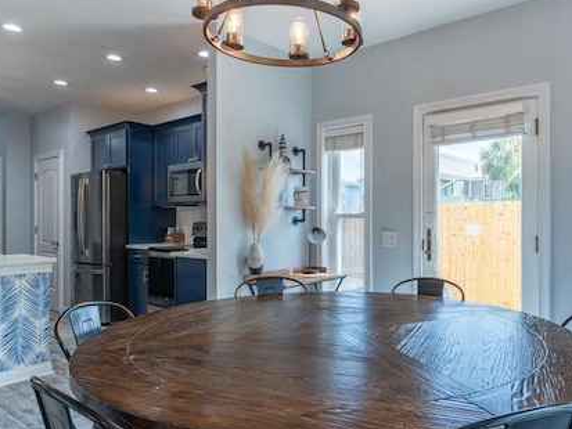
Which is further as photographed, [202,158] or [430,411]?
[202,158]

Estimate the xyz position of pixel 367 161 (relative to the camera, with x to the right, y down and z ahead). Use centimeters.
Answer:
(72, -47, 399)

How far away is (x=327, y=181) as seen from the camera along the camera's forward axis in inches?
172

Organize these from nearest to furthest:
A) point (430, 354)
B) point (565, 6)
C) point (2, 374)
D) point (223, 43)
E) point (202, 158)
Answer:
1. point (430, 354)
2. point (223, 43)
3. point (565, 6)
4. point (2, 374)
5. point (202, 158)

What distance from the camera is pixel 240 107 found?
3842 mm

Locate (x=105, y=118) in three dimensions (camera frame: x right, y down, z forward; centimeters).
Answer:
(-236, -128, 653)

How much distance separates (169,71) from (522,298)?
3895mm

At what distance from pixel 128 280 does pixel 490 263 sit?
3.94 m

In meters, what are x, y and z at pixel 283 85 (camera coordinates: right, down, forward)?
(-0.01, -1.17, 4.21)

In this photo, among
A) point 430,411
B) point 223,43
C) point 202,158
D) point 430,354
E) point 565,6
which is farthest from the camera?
point 202,158

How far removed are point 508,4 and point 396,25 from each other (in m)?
0.83

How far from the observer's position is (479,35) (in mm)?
3311

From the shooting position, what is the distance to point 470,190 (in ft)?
11.1

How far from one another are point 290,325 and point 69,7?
290 centimetres

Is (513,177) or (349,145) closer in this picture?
(513,177)

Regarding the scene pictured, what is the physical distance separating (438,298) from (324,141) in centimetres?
225

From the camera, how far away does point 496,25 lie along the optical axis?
10.6 feet

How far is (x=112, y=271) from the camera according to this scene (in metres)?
5.38

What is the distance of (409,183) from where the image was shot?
146 inches

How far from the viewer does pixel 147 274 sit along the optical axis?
4.98 metres

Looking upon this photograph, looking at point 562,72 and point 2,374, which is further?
point 2,374

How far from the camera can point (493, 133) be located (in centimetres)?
325

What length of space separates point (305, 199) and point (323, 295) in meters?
1.66
